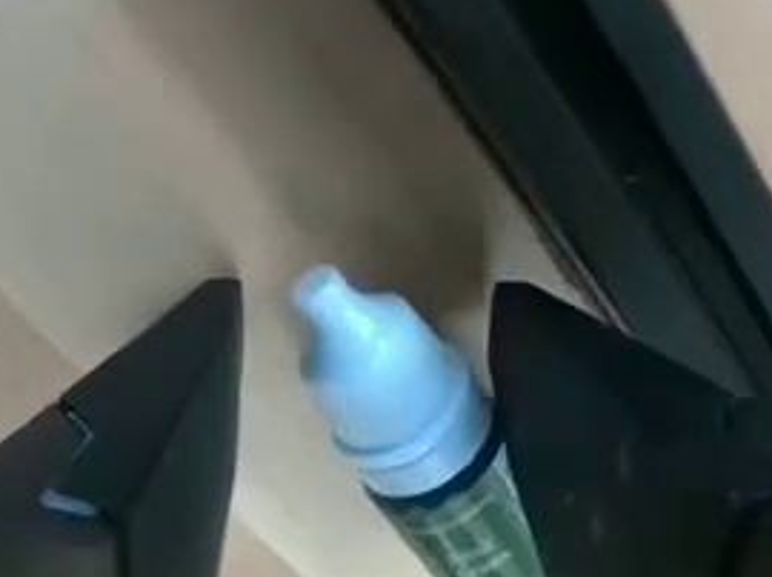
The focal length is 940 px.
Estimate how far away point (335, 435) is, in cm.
10.6
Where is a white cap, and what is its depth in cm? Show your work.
Pixel: (393, 381)
Edges: (306, 273), (454, 476)
Size in pixels = √((454 - 306)² + (476 - 273)²) = 251 px
Physical size ≈ 2.8 cm
Distance = focal length × physical size / size in pixels = 940 × 2.8 / 251 = 10.5 cm
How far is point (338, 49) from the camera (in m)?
0.100
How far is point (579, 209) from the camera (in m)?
0.101
